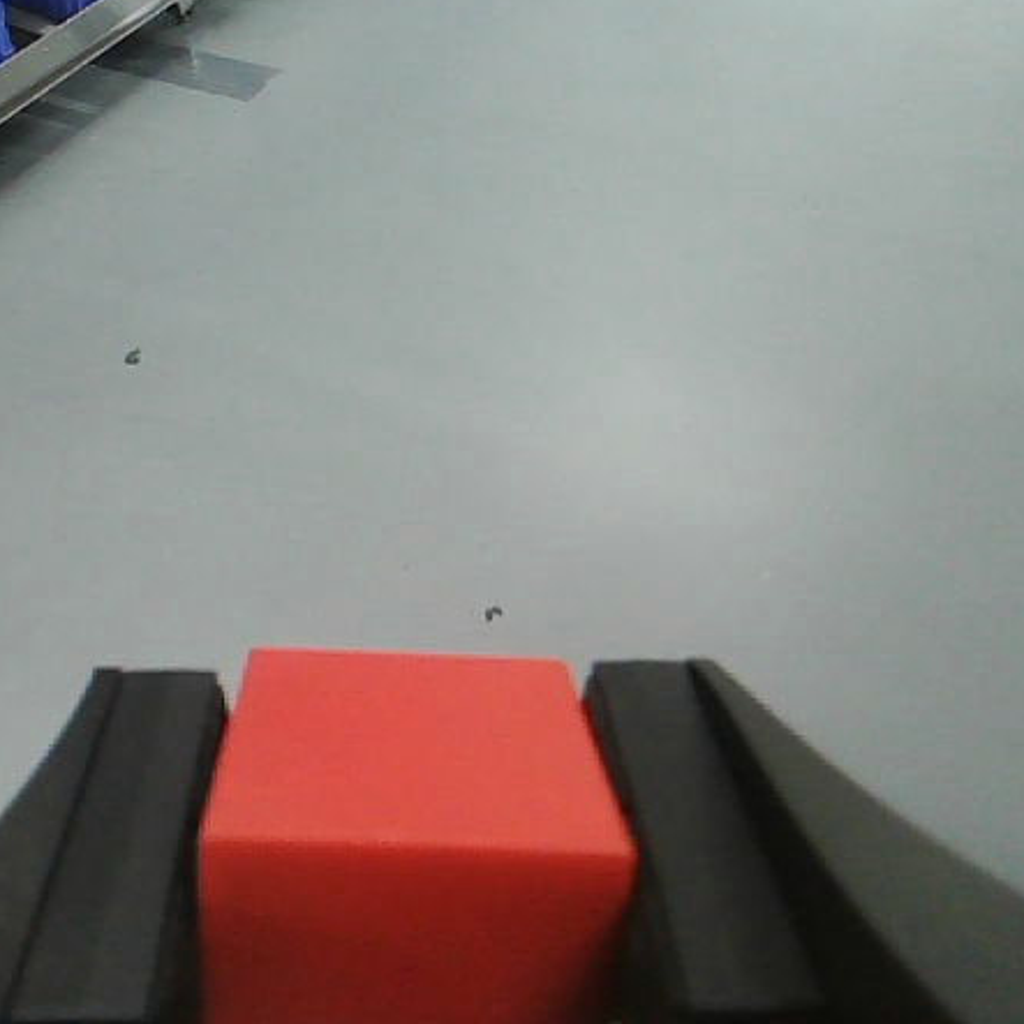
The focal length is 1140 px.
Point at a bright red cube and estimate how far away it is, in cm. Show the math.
Pixel: (414, 830)
Endpoints: (202, 835), (632, 835)
Size in pixels = 632 - 202 = 430 px
Physical size ≈ 3.5 cm
Distance from the camera = focal length · physical size / size in pixels = 1140 · 3.5 / 430 = 9.3 cm
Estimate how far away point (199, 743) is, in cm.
10.7
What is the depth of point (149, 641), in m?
1.352
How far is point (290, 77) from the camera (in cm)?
238.7
